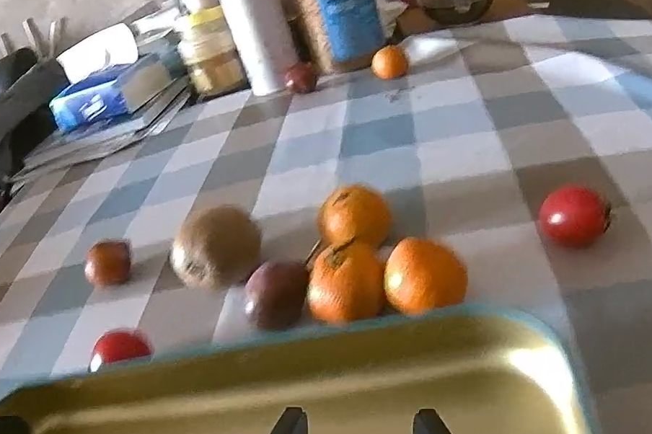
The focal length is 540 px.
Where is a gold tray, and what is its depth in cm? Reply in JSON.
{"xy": [557, 365], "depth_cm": 19.6}
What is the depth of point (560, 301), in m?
0.253
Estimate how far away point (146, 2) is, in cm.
150.5
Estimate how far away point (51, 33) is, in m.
1.551
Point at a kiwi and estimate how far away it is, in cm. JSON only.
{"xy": [216, 247], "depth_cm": 30.0}
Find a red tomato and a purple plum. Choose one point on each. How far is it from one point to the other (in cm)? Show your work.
Red tomato: at (122, 348), depth ≈ 27.0 cm
Purple plum: at (275, 294), depth ≈ 27.2 cm
Difference in the image plane ≈ 9.0 cm
Depth difference = 27.2 - 27.0 = 0.2 cm
Distance = √(difference in the image plane² + depth difference²) = √(9.0² + 0.2²) = 9.0 cm
